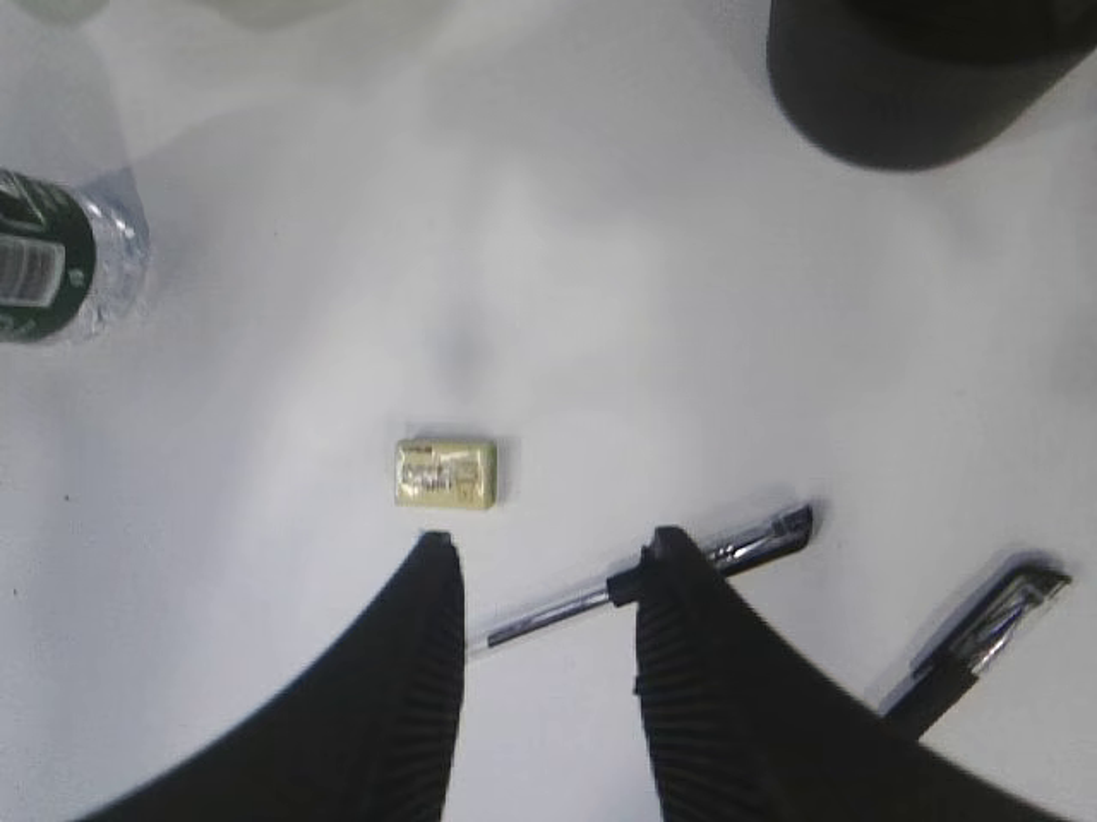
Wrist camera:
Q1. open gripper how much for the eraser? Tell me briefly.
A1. 1.0 inches

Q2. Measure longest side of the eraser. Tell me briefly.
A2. I'd put the eraser at 1.5 inches.

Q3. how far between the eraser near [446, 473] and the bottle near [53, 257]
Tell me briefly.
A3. About 5.4 inches.

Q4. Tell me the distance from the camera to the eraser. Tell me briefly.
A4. It's 11.3 inches away.

